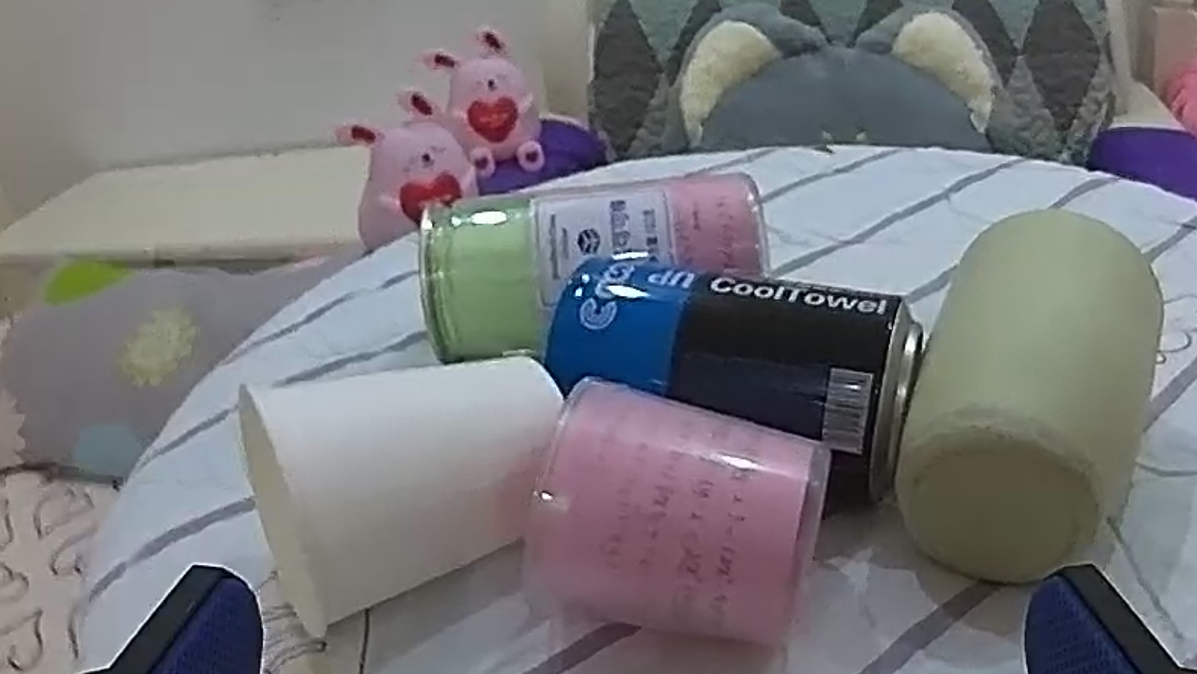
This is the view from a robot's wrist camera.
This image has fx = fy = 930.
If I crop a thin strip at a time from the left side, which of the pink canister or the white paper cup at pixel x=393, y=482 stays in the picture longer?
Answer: The pink canister
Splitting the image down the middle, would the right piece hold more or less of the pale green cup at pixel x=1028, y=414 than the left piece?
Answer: More
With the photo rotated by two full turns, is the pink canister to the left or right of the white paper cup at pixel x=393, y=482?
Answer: Right
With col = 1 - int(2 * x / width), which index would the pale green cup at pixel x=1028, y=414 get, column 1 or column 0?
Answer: Column 0
